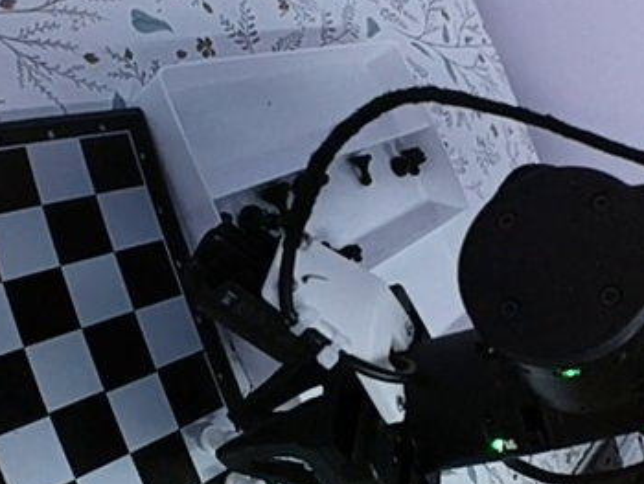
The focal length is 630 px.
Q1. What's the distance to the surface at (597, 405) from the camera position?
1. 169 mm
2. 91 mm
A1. 1

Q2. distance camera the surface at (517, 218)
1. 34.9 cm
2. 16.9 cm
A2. 2

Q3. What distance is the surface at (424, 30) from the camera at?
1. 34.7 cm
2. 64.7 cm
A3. 2

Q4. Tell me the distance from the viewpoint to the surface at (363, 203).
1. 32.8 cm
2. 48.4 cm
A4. 2

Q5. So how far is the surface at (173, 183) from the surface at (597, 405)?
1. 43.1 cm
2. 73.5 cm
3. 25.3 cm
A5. 3

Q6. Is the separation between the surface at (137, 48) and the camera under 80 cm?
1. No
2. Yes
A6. 2

